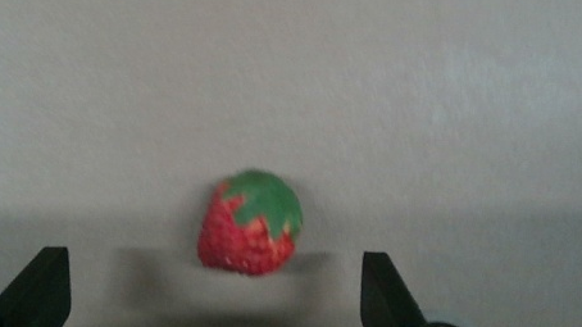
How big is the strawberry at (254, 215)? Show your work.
Physical span ~ 3.2 cm
Opposite edges: (239, 273), (266, 172)
Span in pixels = sqrt((266 - 239)**2 + (273 - 172)**2) = 105 px
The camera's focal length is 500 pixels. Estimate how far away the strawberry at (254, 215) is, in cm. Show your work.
Distance from the camera = focal length * physical span / span in pixels = 500 * 3.2 / 105 = 15.2 cm
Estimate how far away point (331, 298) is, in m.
0.167
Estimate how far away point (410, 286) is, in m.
0.168
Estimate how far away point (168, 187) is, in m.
0.173
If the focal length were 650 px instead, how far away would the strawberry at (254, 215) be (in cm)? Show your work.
Distance from the camera = focal length * physical span / span in pixels = 650 * 3.2 / 105 = 19.8 cm
